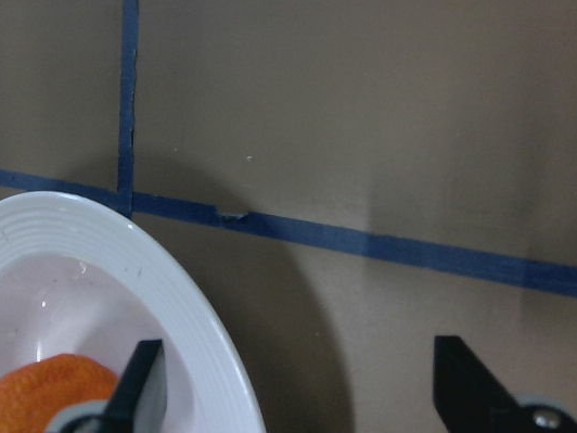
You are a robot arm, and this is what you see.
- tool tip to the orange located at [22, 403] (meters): 0.129
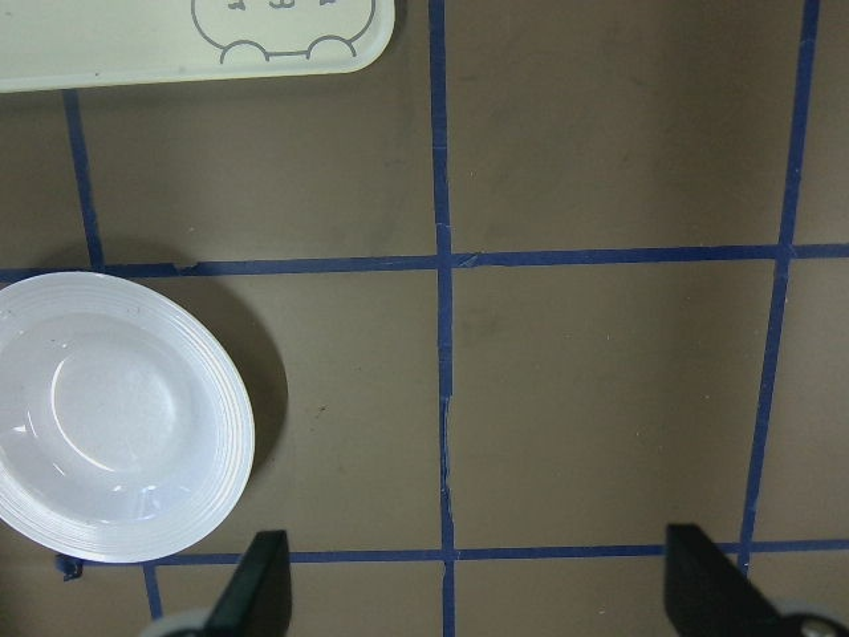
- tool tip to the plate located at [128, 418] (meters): 0.381
